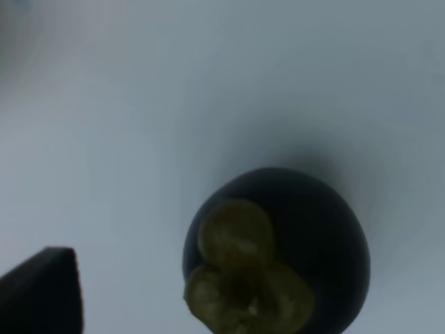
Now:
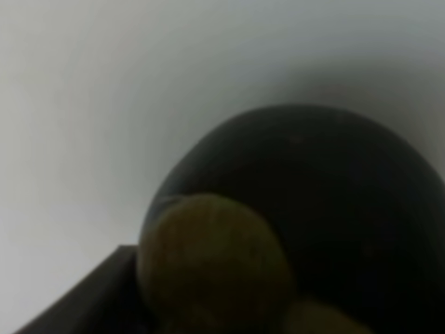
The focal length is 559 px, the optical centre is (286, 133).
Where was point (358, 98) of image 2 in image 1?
[336, 176]
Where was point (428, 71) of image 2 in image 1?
[378, 169]
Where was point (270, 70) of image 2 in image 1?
[288, 150]
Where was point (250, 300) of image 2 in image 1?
[273, 254]
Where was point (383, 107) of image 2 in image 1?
[349, 185]
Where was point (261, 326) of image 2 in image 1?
[275, 267]
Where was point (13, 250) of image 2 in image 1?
[97, 234]
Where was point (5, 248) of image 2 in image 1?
[91, 231]
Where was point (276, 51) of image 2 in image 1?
[294, 140]
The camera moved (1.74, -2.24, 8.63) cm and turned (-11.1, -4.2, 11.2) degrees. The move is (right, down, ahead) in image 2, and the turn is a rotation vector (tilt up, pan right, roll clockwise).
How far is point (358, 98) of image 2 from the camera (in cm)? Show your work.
Match in image 1: (336, 176)
Lens distortion: small
Without the rotation = (336, 176) rotated by (11.1, 4.2, -11.2) degrees = (375, 53)
Disparity in y = 53 - 98 = -45 px
Pixels from centre = 53 - 133 = -80 px
Depth = (focal length × move down - pixels from centre × move ahead) / disparity = (559 × (-2.24) - (-80) × 8.63) / (-45) = (-1252.16 - (-690.4)) / (-45) = -561.76 / (-45) = 12.5 cm
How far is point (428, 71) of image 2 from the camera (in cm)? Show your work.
Match in image 1: (378, 169)
Lens distortion: small
Without the rotation = (378, 169) rotated by (11.1, 4.2, -11.2) degrees = (416, 37)
Disparity in y = 37 - 71 = -34 px
Pixels from centre = 37 - 133 = -96 px
Depth = (focal length × move down - pixels from centre × move ahead) / disparity = (559 × (-2.24) - (-96) × 8.63) / (-34) = (-1252.16 - (-828.48)) / (-34) = -423.68 / (-34) = 12.5 cm
